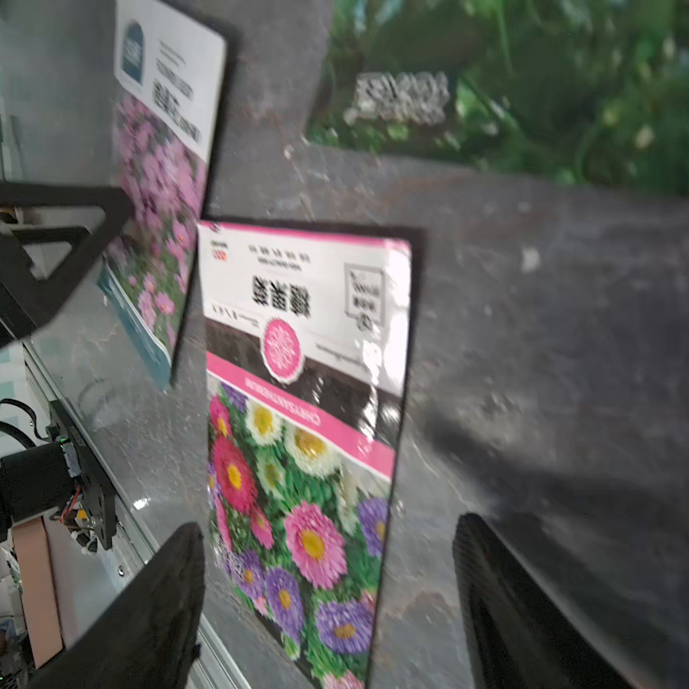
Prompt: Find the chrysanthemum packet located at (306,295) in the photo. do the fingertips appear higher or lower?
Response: lower

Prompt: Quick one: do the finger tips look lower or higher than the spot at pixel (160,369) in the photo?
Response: lower

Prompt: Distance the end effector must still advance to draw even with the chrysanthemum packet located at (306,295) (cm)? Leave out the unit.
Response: 6.6

